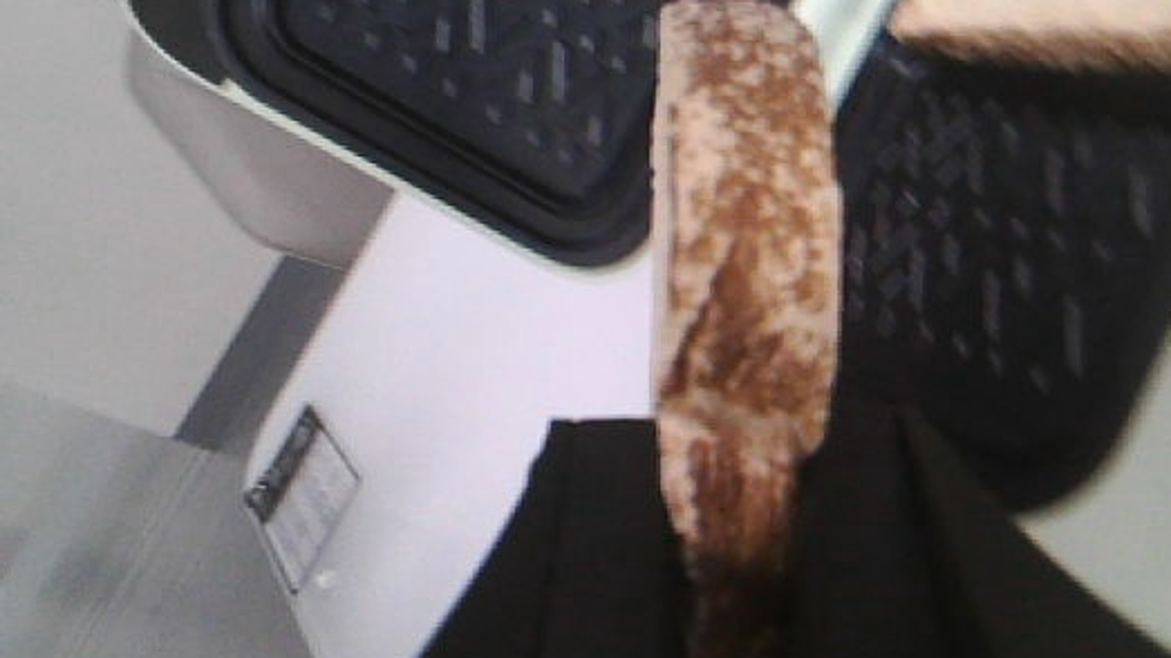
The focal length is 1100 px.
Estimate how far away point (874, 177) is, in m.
0.323
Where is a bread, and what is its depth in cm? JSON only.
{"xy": [744, 175], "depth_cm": 10.7}
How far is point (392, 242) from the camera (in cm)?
73.1
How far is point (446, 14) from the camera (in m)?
0.312
